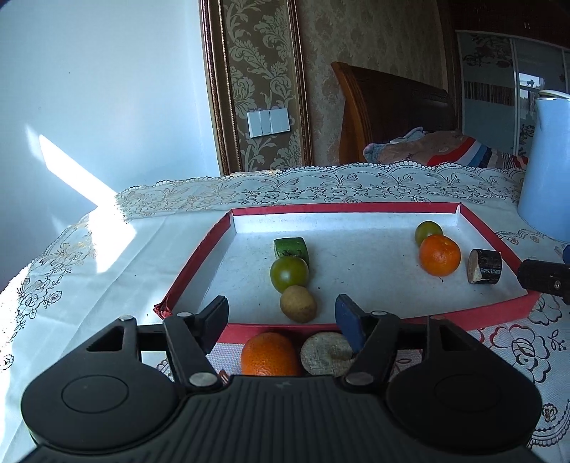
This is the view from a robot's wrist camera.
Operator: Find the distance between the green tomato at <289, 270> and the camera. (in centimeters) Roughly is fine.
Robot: The depth is 22 cm.
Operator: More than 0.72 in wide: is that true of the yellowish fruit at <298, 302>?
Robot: Yes.
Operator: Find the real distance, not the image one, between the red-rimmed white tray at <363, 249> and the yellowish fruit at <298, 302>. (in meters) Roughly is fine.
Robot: Best guess: 0.13 m.
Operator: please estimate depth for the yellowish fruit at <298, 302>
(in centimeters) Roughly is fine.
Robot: Looks like 20 cm.
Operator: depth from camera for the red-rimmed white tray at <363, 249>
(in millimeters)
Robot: 287 mm, roughly.
